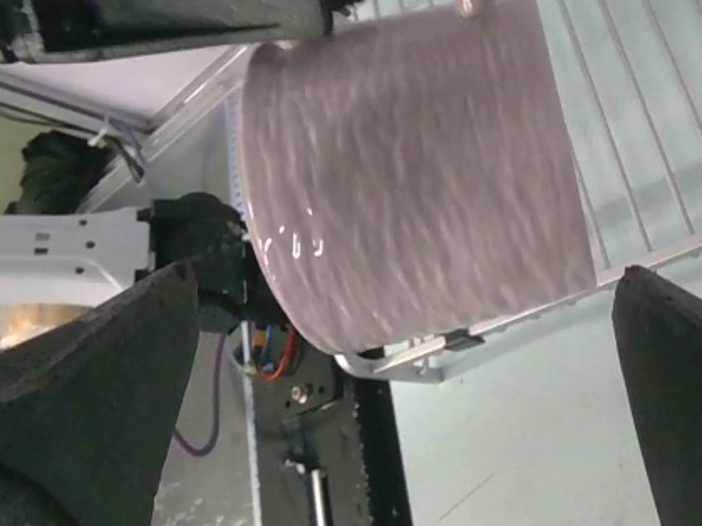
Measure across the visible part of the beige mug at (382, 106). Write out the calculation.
Physical span ≈ 8.1 cm
Edge pixels: (238, 138), (551, 70)
Apparent span = √((551 − 238)² + (138 − 70)²) = 320 px
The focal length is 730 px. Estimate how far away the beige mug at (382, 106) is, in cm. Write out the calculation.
Depth = focal length × physical span / apparent span = 730 × 8.1 / 320 = 18.5 cm
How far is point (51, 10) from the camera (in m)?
0.194
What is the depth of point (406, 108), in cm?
18.0
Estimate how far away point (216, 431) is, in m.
0.637
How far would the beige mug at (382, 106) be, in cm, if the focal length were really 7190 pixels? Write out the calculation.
Depth = focal length × physical span / apparent span = 7190 × 8.1 / 320 = 182.0 cm
